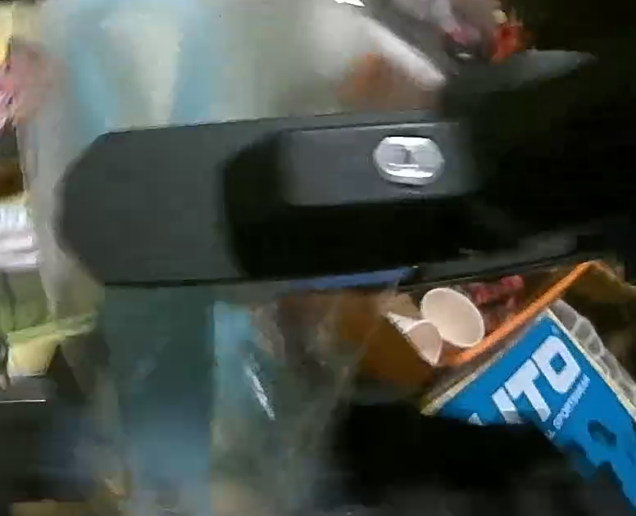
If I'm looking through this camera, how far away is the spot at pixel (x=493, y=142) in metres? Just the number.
0.051

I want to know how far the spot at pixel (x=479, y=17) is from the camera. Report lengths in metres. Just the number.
0.551

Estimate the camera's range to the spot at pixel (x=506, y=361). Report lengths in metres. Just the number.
0.305

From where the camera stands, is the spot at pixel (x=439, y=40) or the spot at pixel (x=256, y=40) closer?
spot at pixel (x=256, y=40)

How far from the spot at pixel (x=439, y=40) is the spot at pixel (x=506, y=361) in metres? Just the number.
0.421

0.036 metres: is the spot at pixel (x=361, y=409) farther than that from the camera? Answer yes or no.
Yes.

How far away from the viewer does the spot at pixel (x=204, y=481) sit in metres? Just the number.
0.081

